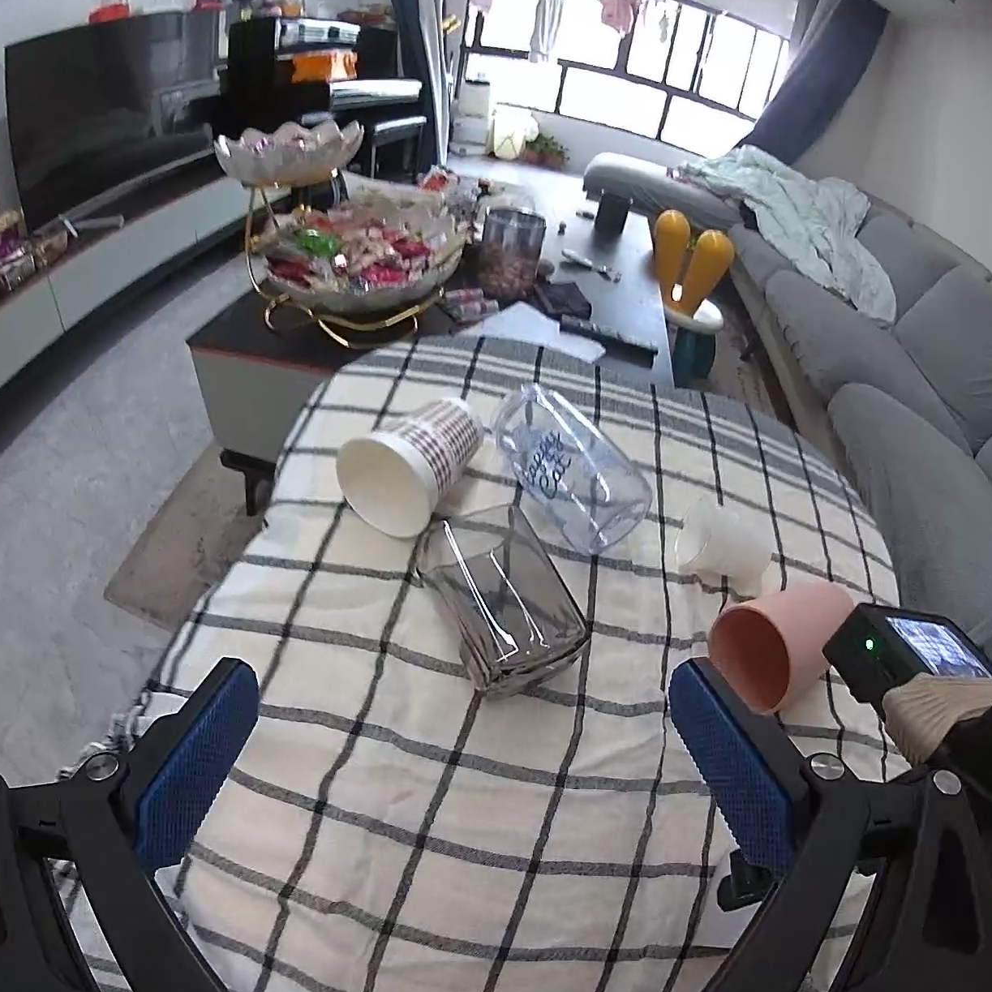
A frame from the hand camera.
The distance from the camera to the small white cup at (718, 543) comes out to 315 mm.
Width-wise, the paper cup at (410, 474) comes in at 61 mm.
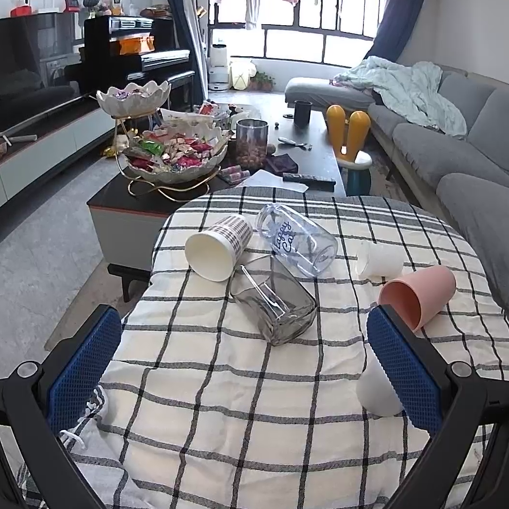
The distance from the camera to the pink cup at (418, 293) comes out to 296 mm.
